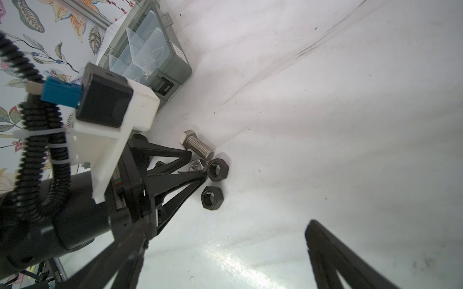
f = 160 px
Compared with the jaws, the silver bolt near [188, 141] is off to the left.
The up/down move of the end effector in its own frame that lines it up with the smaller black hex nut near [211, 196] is 6.2 cm down.
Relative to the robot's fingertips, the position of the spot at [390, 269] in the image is lower.
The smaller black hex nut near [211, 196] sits 10.5 cm from the gripper's fingertips.
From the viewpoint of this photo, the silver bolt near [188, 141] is 21.8 cm away.
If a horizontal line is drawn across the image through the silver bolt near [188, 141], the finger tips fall below it.
